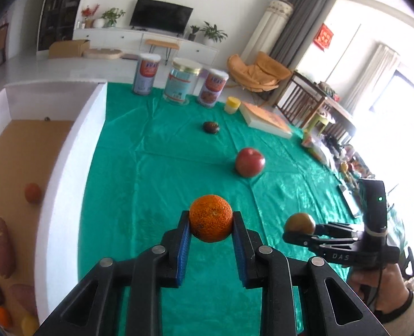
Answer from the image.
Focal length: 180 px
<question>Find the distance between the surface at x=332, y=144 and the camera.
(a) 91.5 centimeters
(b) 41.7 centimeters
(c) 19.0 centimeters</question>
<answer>(a)</answer>
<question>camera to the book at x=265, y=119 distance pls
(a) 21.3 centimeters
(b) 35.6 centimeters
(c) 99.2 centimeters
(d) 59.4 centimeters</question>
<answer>(d)</answer>
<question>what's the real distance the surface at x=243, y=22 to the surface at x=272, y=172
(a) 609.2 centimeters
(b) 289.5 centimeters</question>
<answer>(b)</answer>
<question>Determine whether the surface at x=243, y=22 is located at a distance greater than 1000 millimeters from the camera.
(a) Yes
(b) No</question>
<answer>(a)</answer>
